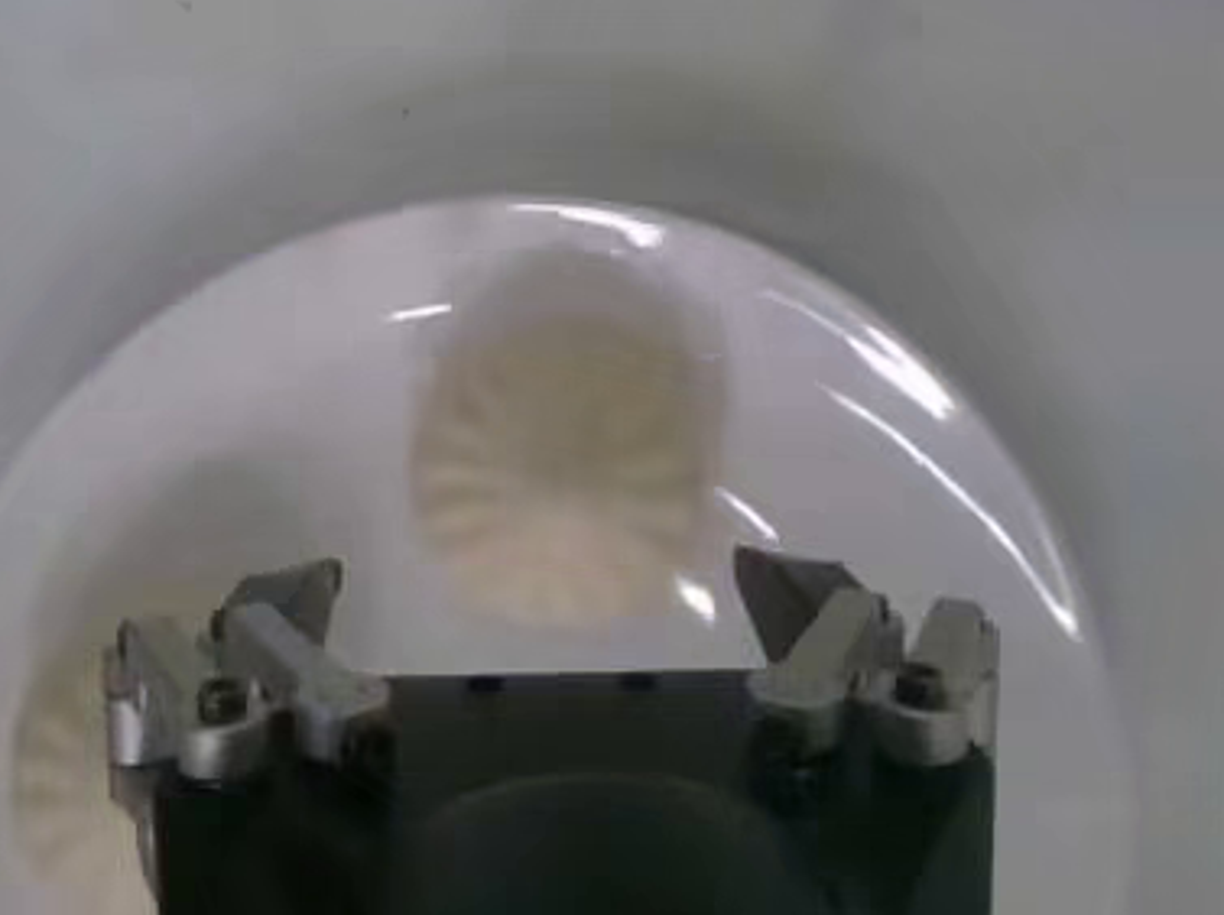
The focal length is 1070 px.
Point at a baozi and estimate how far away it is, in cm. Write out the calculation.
Location: (563, 465)
Opposite edges: (550, 620), (580, 265)
Span in pixels = sqrt((580 - 550)^2 + (620 - 265)^2) = 356 px
Real span: about 9.8 cm
Distance from the camera = focal length * real span / span in pixels = 1070 * 9.8 / 356 = 29.5 cm
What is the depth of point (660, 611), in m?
0.302
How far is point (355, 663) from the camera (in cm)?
29.6
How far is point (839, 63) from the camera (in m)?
0.318
